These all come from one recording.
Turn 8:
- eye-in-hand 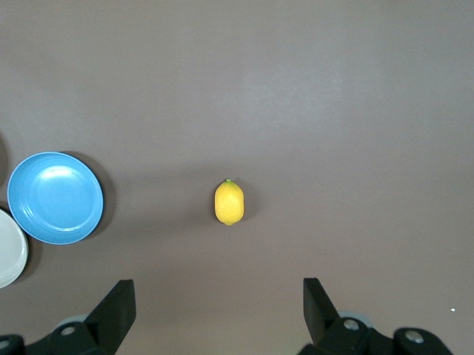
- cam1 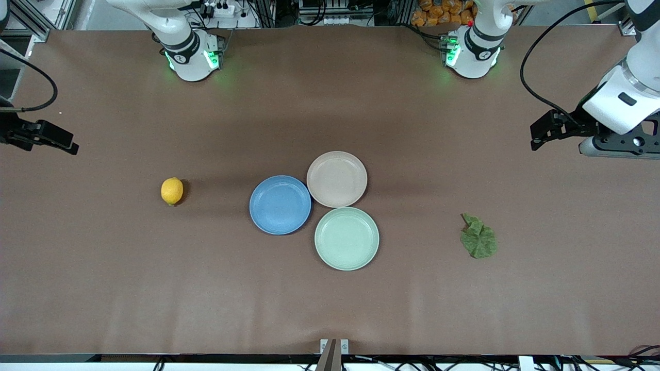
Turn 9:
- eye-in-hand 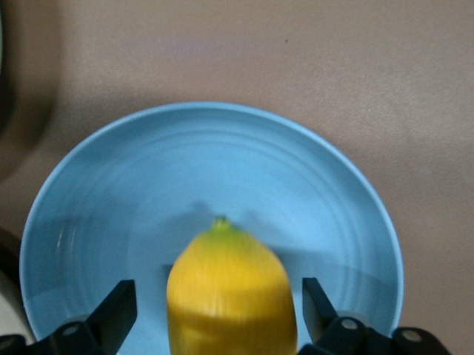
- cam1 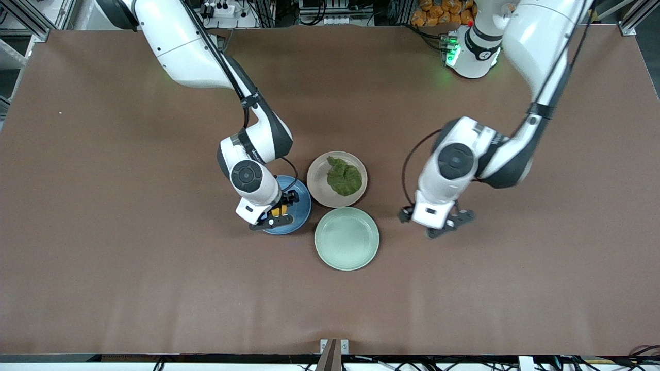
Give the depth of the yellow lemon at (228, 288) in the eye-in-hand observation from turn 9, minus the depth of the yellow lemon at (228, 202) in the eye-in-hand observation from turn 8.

-44.3 cm

